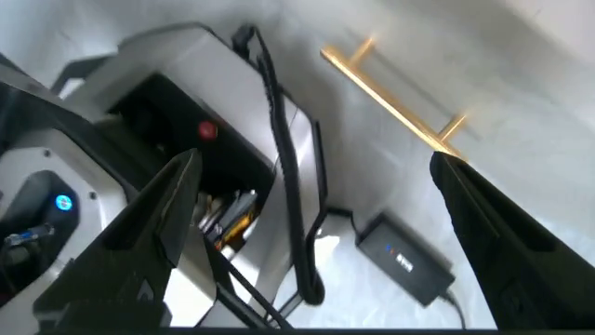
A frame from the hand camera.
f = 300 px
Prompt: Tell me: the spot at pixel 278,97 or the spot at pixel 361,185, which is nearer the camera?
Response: The spot at pixel 278,97 is nearer.

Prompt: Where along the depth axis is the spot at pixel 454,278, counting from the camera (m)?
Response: Its depth is about 0.679 m.

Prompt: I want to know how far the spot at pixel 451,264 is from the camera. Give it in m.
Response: It's roughly 0.707 m from the lens.

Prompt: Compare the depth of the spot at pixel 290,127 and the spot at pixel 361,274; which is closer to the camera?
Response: The spot at pixel 290,127 is the nearer one.

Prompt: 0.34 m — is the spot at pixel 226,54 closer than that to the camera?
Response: nope

